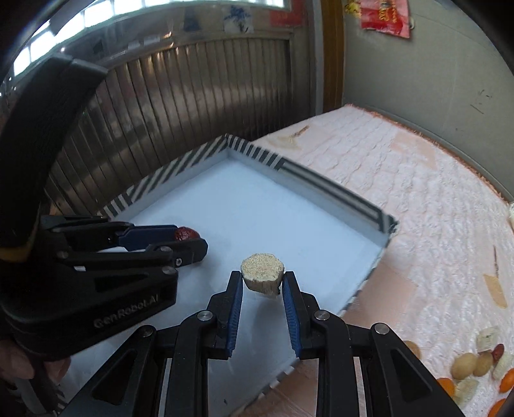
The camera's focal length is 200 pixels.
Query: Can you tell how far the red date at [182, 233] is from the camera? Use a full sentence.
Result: Looking through the camera, the red date at [182, 233] is about 15.4 centimetres away.
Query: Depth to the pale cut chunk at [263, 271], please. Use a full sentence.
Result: The distance from the camera to the pale cut chunk at [263, 271] is 11.3 centimetres.
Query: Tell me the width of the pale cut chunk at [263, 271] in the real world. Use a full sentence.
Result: The real width of the pale cut chunk at [263, 271] is roughly 2.5 centimetres.
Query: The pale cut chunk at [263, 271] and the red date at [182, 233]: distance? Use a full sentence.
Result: Going straight from the pale cut chunk at [263, 271] to the red date at [182, 233] covers 7.9 centimetres.
